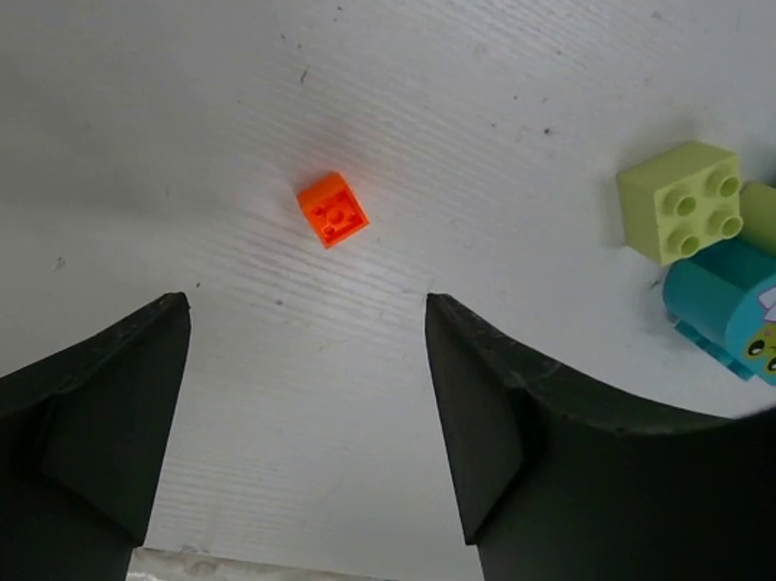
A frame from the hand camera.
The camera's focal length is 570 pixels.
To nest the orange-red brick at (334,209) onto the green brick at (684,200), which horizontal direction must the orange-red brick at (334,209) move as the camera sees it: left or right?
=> right
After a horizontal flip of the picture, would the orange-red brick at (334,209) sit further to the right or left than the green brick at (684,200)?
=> right
